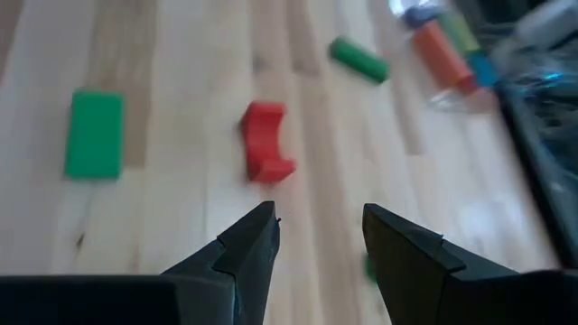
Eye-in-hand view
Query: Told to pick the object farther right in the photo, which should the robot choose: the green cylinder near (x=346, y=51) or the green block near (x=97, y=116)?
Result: the green cylinder
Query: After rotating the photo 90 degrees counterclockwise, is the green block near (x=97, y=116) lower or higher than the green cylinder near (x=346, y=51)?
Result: lower
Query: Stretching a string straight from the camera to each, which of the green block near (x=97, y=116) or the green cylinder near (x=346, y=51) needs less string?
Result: the green block
